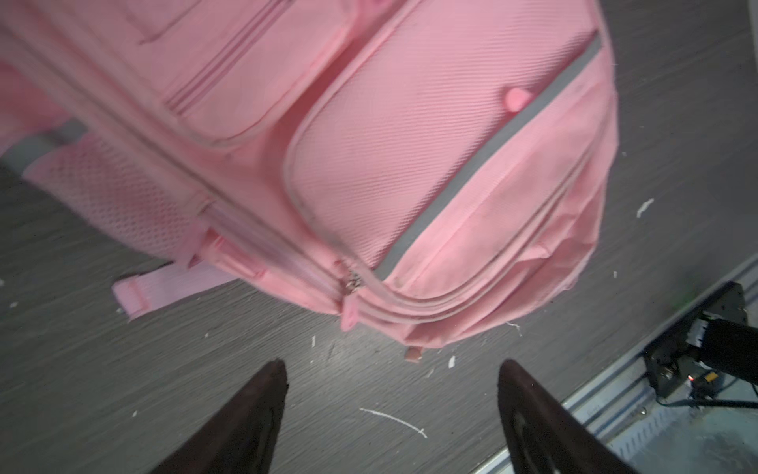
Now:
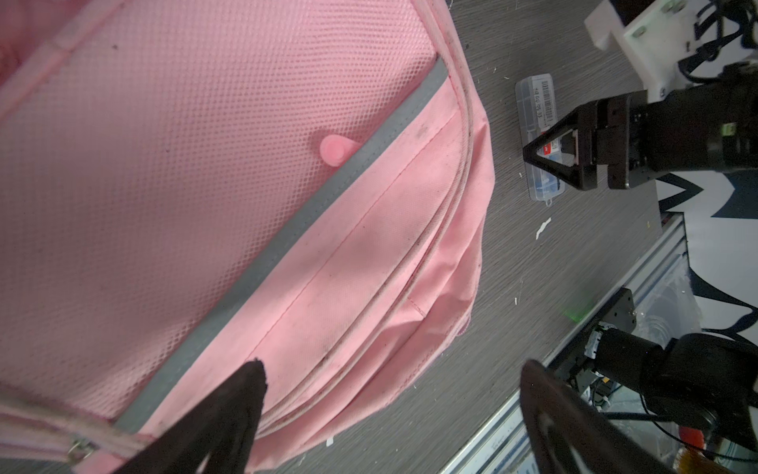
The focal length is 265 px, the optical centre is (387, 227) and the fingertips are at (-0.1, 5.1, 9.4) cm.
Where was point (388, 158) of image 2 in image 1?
[553, 107]
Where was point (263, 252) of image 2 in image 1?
[459, 172]
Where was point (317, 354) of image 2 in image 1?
[490, 253]
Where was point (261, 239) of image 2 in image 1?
[458, 163]
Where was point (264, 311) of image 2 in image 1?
[455, 216]
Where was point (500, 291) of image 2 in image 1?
[600, 262]
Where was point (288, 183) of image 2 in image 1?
[480, 124]
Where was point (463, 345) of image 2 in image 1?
[563, 307]
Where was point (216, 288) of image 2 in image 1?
[429, 193]
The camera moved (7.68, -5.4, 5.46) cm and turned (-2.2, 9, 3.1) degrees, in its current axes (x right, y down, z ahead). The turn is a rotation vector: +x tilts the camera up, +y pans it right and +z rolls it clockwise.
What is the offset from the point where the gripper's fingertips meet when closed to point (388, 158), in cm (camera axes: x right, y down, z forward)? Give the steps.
Same point in image 1: (553, 107)
Lens distortion: small
With the camera's turn undone = (553, 107) rotated by (2.2, -9, -3.1) degrees = (496, 97)
Disparity in x = 496 - 388 = 108 px
Pixels from centre = 496 - 387 = 109 px
Depth = (focal length * move right - pixels from centre * move ahead) / disparity = (265 * 7.68 - 109 * 5.46) / 108 = (2035.2 - 595.14) / 108 = 1440.06 / 108 = 13.3 cm
Right of the camera ≈ 0.1 cm
Down from the camera ≈ -3.2 cm
From the fingertips = (right, down, depth) - fingertips = (0.1, -3.2, 13.3) - (-0.1, 5.1, 9.4) = (0.2, -8.3, 3.9) cm
Between the fingers? no
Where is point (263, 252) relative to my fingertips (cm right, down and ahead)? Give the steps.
Same point in image 1: (459, 172)
Lens distortion: small
With the camera's turn undone = (459, 172) rotated by (2.2, -9, -3.1) degrees = (413, 160)
Disparity in x = 413 - 263 = 150 px
Pixels from centre = 413 - 387 = 26 px
Depth = (focal length * move right - pixels from centre * move ahead) / disparity = (265 * 7.68 - 26 * 5.46) / 150 = (2035.2 - 141.96) / 150 = 1893.24 / 150 = 12.6 cm
Right of the camera = (x - centre x) * depth / focal length = (263 - 387) * 12.6 / 265 = -5.9 cm
Down from the camera = (y - centre y) * depth / focal length = (252 - 227) * 12.6 / 265 = 1.2 cm
From the fingertips = (right, down, depth) - fingertips = (-5.9, 1.2, 12.6) - (-0.1, 5.1, 9.4) = (-5.8, -3.9, 3.2) cm
Between the fingers? no
